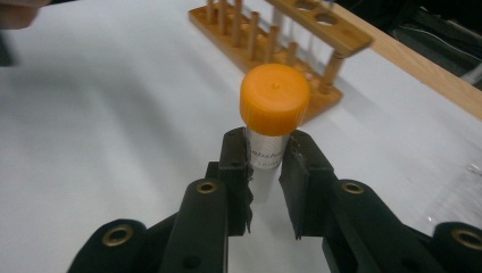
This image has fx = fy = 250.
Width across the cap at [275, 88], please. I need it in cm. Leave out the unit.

1.6

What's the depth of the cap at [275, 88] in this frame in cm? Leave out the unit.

5.9

